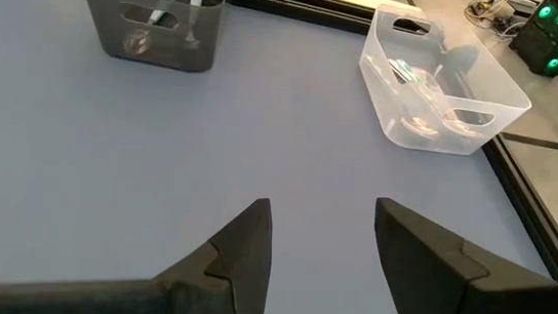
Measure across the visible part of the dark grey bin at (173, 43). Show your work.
True size ≈ 12.6 cm
Edges: (95, 25), (218, 25)
Size in pixels = 218 - 95 = 123 px
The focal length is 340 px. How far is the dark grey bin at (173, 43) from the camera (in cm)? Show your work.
Distance from the camera = focal length × true size / size in pixels = 340 × 12.6 / 123 = 34.8 cm
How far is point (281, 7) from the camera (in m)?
0.516
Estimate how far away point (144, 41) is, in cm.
34.9
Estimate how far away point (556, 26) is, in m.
2.601
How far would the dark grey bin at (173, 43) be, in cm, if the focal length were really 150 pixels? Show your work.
Distance from the camera = focal length × true size / size in pixels = 150 × 12.6 / 123 = 15.4 cm
